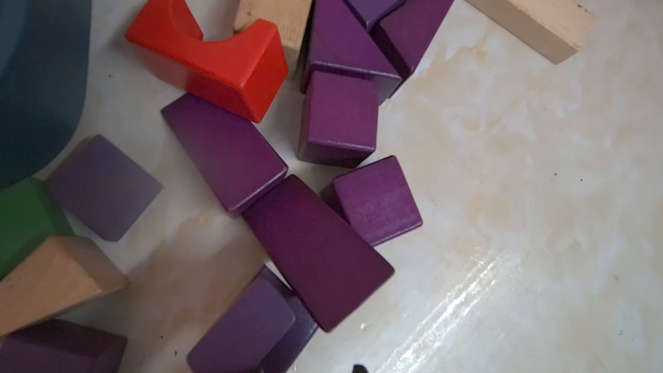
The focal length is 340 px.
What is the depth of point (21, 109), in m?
0.110
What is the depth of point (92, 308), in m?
0.143
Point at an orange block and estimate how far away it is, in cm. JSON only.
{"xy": [235, 71], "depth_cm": 12.6}
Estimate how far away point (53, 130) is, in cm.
13.1
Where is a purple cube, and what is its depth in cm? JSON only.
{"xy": [102, 187], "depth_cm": 13.7}
